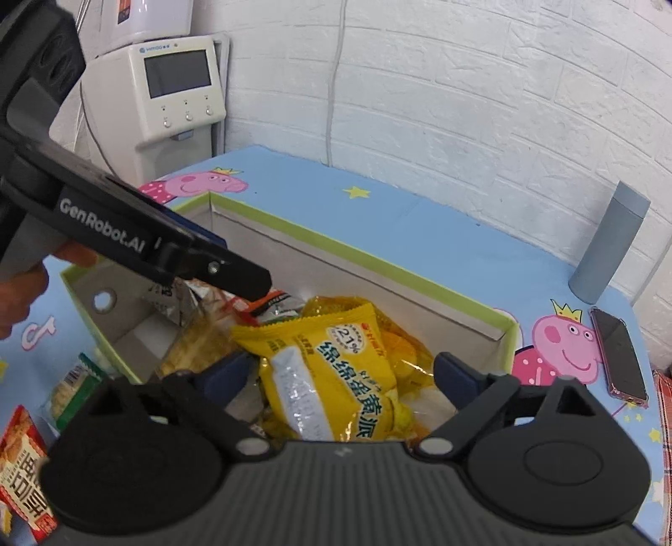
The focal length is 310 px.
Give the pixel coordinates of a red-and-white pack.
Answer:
(19, 471)

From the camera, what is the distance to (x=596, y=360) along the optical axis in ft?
0.921

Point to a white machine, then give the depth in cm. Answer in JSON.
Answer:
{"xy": [168, 97], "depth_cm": 48.6}

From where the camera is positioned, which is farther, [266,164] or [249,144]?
[249,144]

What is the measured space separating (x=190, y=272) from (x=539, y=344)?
33.6 cm

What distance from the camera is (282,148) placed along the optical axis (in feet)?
2.083

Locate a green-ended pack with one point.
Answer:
(74,389)

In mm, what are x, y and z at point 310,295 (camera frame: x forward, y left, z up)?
(260, 30, -14)

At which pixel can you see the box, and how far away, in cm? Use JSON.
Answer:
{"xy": [361, 258], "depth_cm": 22.0}

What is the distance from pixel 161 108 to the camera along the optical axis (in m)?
0.481

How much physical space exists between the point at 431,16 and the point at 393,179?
31.1cm

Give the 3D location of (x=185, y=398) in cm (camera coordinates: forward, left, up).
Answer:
(7.1, 4.3, -3.2)

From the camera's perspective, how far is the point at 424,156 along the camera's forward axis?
0.498m

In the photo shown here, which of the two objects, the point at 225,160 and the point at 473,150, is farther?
the point at 225,160

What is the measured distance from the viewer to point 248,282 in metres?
0.143

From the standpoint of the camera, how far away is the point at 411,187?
54.1 cm

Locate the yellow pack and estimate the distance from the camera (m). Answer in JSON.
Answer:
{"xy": [336, 374], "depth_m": 0.156}

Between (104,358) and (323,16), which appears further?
(323,16)

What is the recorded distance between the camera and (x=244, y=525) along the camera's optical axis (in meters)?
0.034

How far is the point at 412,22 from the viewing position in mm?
374

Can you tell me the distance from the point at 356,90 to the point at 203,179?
0.317m
